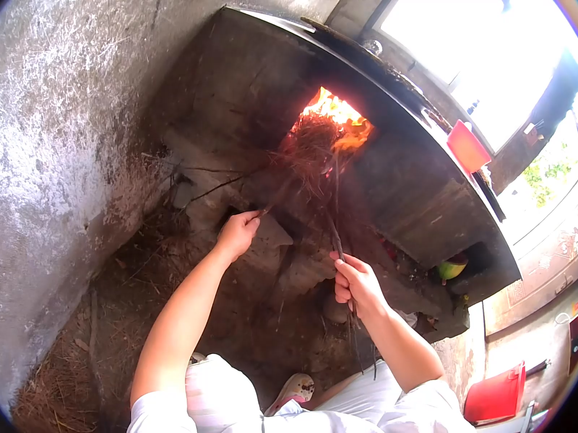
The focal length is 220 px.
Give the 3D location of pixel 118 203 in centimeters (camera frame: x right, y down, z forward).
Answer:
(-49.0, -3.4, 49.9)

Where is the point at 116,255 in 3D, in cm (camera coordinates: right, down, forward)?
(-60.5, 14.3, 60.1)

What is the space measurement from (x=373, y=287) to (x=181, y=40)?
0.622 meters

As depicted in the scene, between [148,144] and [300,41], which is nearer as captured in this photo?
[300,41]

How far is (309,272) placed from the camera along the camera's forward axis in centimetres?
70.9

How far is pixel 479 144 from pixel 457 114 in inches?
47.49

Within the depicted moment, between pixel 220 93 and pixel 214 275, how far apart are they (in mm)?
464

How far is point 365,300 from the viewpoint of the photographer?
0.305 metres

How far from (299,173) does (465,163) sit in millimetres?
600

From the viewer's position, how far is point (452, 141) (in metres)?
0.567

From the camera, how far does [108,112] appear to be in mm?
287

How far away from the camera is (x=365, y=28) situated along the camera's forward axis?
1.099 meters

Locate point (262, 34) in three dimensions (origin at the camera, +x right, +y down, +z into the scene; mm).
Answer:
(-52, -409, 371)

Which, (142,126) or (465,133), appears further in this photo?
(465,133)

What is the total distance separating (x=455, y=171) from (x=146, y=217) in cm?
98.9

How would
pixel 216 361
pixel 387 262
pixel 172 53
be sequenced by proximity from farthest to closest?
pixel 387 262 > pixel 172 53 > pixel 216 361

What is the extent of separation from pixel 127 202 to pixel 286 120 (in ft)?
1.739

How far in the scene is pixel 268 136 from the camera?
1.884 feet

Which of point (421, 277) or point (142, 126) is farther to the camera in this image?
point (421, 277)

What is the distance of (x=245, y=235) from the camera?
1.290 feet

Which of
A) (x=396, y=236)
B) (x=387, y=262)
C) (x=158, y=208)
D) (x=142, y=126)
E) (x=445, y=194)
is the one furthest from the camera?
(x=158, y=208)

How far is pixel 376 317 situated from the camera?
29.9 cm

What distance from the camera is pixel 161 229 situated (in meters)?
0.731
